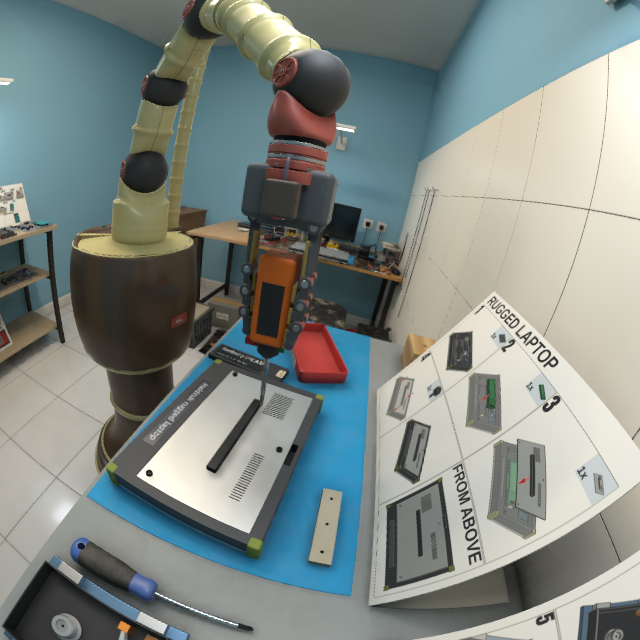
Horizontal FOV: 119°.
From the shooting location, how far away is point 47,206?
1602 millimetres

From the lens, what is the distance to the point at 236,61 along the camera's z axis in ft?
6.87

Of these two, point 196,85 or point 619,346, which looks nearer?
point 619,346

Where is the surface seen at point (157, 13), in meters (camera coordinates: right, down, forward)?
(-1.238, -2.335, 1.272)

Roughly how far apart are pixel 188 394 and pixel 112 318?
0.37 metres

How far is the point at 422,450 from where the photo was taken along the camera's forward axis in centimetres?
37.3

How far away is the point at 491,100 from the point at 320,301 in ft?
4.89

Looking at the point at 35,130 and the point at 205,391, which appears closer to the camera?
the point at 205,391

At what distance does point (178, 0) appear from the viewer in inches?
45.00

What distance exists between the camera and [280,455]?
1.245 feet

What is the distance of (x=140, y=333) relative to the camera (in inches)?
26.61

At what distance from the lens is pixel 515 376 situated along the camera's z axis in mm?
324

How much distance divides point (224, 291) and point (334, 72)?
9.481 ft

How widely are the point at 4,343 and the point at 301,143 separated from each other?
220.7cm

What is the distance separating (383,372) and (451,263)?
21.56 inches

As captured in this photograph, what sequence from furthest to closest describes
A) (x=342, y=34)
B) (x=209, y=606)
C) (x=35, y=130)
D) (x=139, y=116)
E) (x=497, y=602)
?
(x=342, y=34)
(x=35, y=130)
(x=139, y=116)
(x=497, y=602)
(x=209, y=606)

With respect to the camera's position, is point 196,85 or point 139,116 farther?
point 196,85

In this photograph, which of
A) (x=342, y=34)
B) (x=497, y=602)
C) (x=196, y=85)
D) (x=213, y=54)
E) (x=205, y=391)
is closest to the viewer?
(x=497, y=602)

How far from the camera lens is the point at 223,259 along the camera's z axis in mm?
2895

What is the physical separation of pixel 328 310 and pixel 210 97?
235.0cm

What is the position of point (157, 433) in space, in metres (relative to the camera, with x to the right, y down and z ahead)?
(-0.218, 0.152, 0.356)

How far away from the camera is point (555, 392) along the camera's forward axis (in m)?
0.26

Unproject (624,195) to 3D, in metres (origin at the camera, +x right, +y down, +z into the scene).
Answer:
(0.402, -0.164, 0.241)
